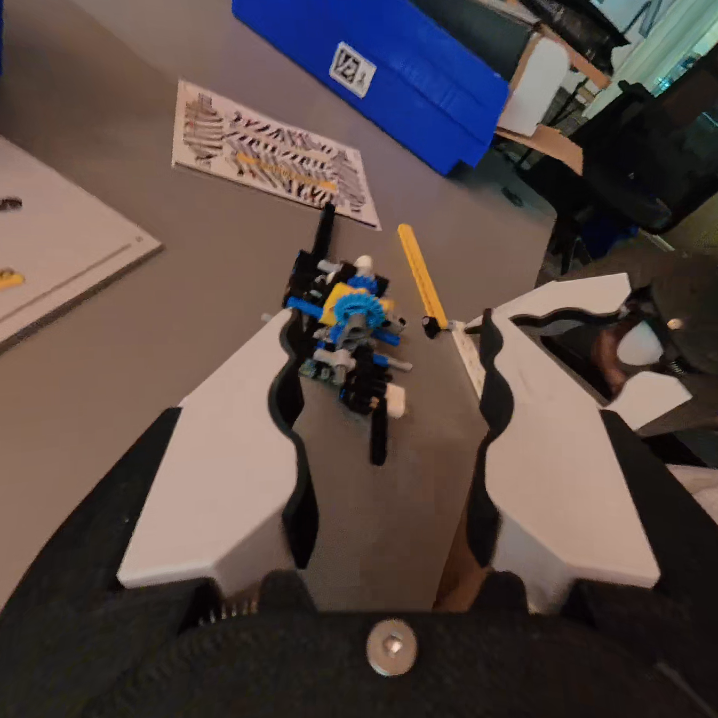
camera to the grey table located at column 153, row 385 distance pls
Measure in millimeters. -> About 186 millimeters from the camera.
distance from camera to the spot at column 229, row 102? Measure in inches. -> That's 13.4 inches.
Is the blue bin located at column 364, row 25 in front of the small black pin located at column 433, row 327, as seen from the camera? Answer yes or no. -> no
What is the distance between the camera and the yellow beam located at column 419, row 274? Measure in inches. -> Looks like 12.3 inches.
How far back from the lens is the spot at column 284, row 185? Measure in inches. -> Roughly 12.2 inches.
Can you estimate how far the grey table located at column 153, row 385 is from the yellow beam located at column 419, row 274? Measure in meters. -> Close to 0.195 meters.
